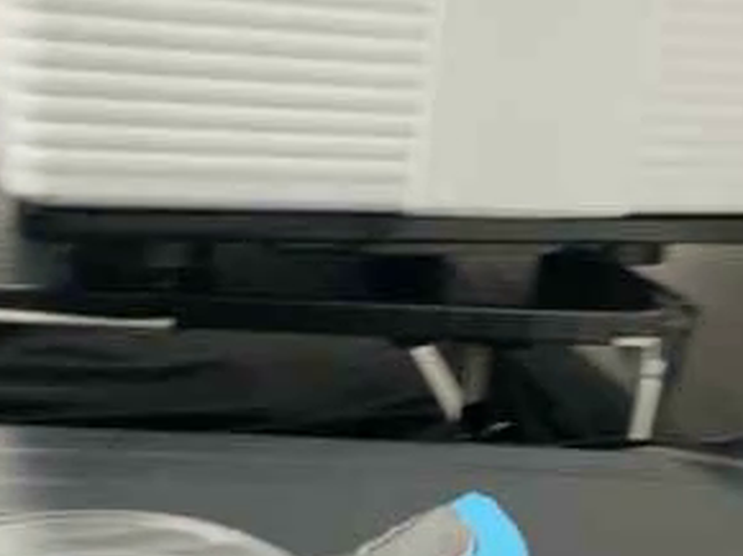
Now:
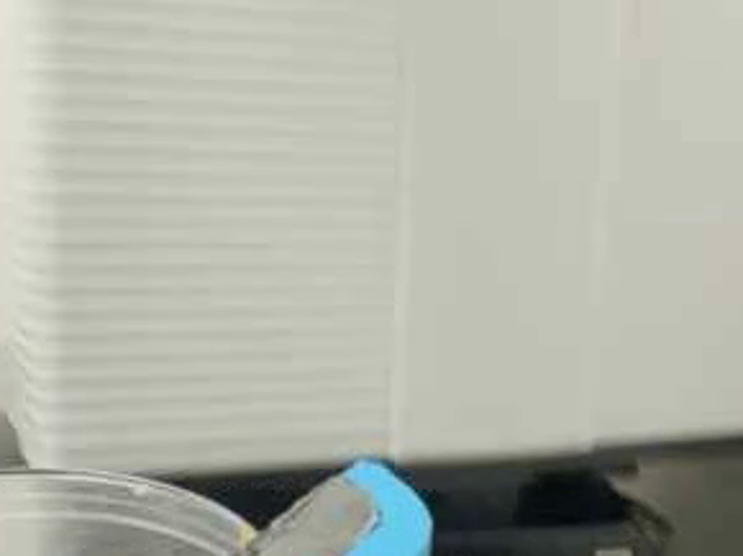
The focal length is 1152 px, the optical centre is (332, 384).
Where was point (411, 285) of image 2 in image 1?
[444, 10]
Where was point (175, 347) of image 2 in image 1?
[170, 61]
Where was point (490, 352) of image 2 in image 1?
[527, 97]
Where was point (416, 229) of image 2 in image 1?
out of view
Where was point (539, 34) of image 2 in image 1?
out of view
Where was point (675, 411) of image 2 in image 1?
[722, 183]
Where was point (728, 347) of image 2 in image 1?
out of view
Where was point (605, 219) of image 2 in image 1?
out of view
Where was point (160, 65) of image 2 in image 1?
out of view
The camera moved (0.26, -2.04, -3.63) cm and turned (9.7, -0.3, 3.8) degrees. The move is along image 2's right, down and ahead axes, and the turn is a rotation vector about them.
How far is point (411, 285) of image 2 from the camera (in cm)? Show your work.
In image 1: (444, 10)
Lens distortion: small
Corrected for the turn = (444, 10) rotated by (-9.7, 0.3, -3.8) degrees = (428, 210)
Parallax in y = 210 − 285 = -75 px
Pixels from centre = 210 − 384 = -174 px
Depth = (focal length × move down − pixels from centre × move ahead) ÷ parallax = (1152 × (-2.04) − (-174) × (-3.63)) ÷ (-75) = (-2350.08 − 631.62) ÷ (-75) = -2981.7 ÷ (-75) = 39.8 cm
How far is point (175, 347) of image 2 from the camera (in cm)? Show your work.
In image 1: (170, 61)
Lens distortion: small
Corrected for the turn = (170, 61) rotated by (-9.7, 0.3, -3.8) degrees = (167, 274)
Parallax in y = 274 − 347 = -73 px
Pixels from centre = 274 − 384 = -110 px
Depth = (focal length × move down − pixels from centre × move ahead) ÷ parallax = (1152 × (-2.04) − (-110) × (-3.63)) ÷ (-73) = (-2350.08 − 399.3) ÷ (-73) = -2749.38 ÷ (-73) = 37.7 cm
